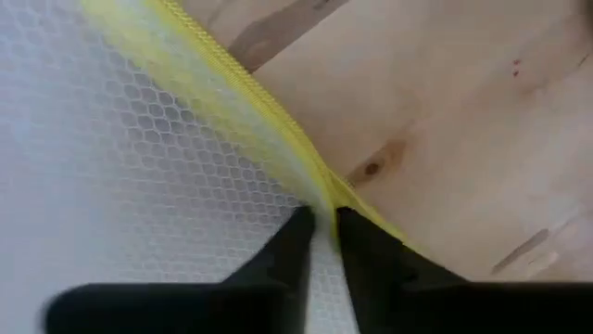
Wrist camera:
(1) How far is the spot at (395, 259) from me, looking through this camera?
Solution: 6.7 centimetres, roughly.
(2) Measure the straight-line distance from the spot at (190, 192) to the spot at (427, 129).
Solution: It's about 7.7 centimetres.
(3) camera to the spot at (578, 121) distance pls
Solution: 9.2 centimetres.
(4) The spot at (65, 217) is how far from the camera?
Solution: Maybe 9.6 centimetres.
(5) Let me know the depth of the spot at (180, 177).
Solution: I'd say 9.6 centimetres.
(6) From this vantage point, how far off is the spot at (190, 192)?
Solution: 9.9 centimetres, roughly.
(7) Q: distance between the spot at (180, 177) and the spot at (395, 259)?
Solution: About 6.9 centimetres, straight-line.
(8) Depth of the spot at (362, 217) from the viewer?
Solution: 9.3 centimetres, roughly.
